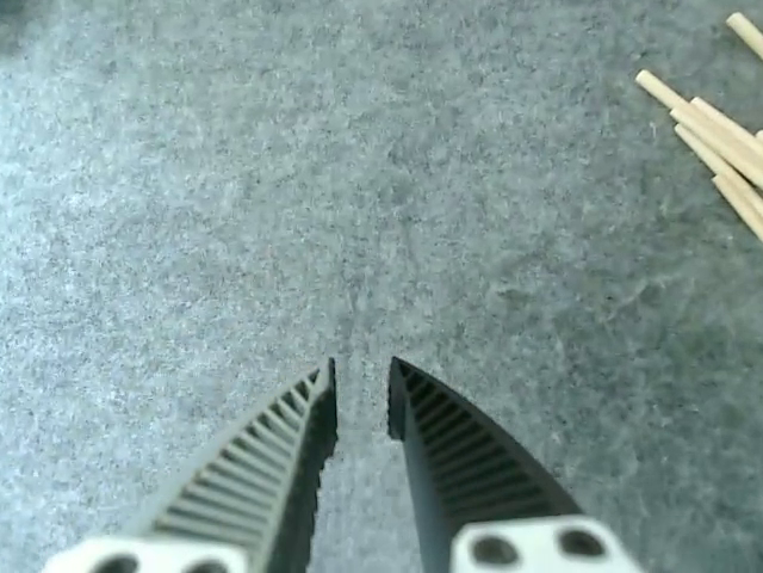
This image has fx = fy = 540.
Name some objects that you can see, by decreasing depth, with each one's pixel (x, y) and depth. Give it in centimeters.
wooden stick: [649, 81]; 22.5 cm
wooden stick: [737, 22]; 22.2 cm
wooden stick: [708, 156]; 21.2 cm
wooden stick: [740, 134]; 21.1 cm
wooden stick: [726, 147]; 21.1 cm
wooden stick: [724, 185]; 20.9 cm

